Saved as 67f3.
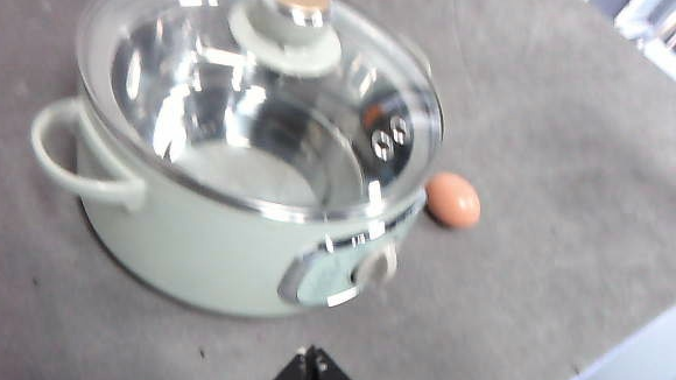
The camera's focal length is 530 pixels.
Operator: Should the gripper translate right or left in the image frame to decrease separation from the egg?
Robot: right
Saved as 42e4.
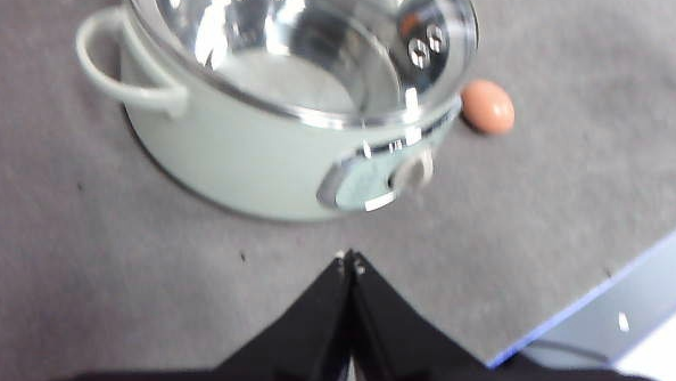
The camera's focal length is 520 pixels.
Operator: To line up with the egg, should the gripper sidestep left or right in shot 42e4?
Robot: right
